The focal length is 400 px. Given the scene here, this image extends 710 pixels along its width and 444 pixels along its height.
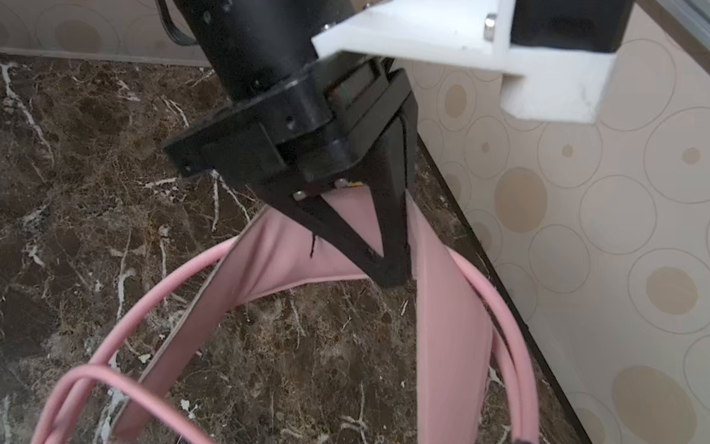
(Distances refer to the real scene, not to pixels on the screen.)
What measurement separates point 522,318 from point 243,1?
2.204 feet

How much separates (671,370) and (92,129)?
2.680ft

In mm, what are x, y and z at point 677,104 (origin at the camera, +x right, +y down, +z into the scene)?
(385, -131, 447)

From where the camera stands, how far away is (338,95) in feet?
0.397

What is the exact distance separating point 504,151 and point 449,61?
1.983 feet

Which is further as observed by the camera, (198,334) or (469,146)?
(469,146)

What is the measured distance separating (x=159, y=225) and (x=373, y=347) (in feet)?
1.005

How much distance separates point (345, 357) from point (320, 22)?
1.412 ft

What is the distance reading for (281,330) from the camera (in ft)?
1.628

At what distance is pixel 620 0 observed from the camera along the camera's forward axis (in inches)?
4.00

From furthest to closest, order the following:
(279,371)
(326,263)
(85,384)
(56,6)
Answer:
(56,6) > (279,371) > (326,263) > (85,384)

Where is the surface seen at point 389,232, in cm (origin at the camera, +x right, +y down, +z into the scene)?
(1.6, 0.5, 17.2)

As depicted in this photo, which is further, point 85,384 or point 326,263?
point 326,263

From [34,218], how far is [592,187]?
70.1cm

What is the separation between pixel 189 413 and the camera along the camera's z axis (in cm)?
41.7

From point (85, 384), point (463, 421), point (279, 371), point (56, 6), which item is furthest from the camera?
point (56, 6)

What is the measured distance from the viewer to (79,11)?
2.110ft

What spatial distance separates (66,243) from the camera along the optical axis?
47.4 centimetres

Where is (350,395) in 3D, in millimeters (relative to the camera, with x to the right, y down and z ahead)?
(-3, 196, 478)

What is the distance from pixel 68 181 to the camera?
516 mm

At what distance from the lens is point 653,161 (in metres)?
0.474

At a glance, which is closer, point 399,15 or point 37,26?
point 399,15

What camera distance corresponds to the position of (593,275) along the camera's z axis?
559 millimetres
